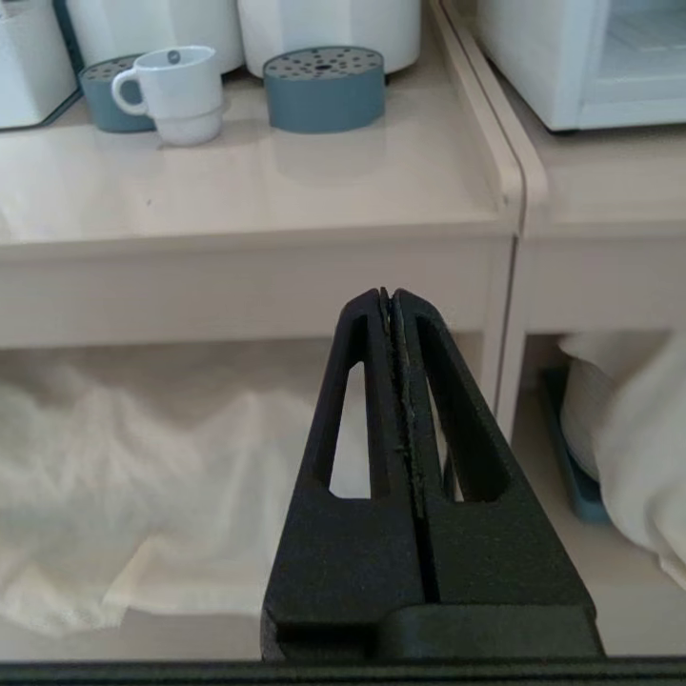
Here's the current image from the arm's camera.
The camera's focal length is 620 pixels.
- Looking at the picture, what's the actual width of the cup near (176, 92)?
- 3.8 inches
